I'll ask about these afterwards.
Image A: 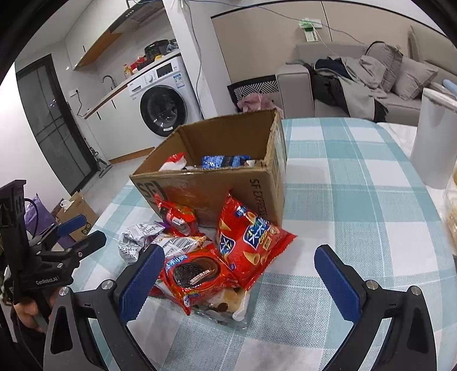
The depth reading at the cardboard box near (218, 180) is 18 centimetres.
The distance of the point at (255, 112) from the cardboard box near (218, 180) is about 15 centimetres.
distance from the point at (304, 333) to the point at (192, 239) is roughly 16 centimetres
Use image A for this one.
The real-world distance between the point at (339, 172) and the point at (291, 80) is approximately 81 centimetres.
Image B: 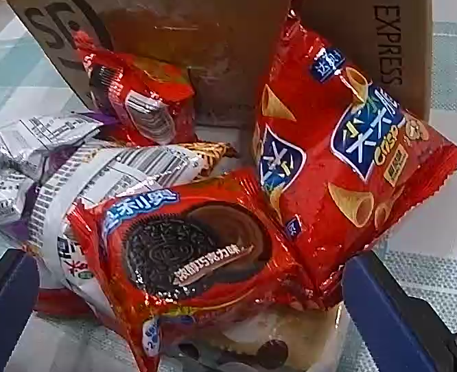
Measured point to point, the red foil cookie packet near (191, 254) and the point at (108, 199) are 4 centimetres apart.
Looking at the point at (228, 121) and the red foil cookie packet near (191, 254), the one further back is the point at (228, 121).
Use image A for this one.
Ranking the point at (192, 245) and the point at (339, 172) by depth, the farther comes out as the point at (339, 172).
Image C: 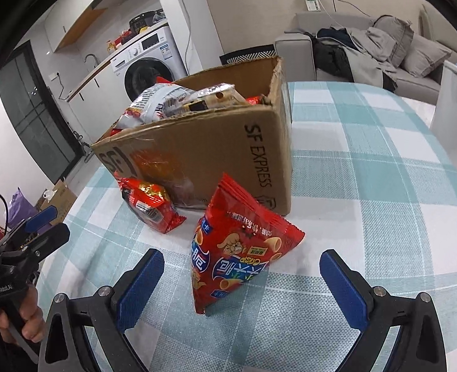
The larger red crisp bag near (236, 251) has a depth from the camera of 11 centimetres.
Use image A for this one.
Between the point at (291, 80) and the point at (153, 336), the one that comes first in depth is the point at (153, 336).
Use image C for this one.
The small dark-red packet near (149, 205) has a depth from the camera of 15 centimetres.
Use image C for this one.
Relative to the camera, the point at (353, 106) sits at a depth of 26 centimetres.
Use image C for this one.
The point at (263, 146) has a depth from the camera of 11 centimetres.
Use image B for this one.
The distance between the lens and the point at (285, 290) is 13 centimetres.
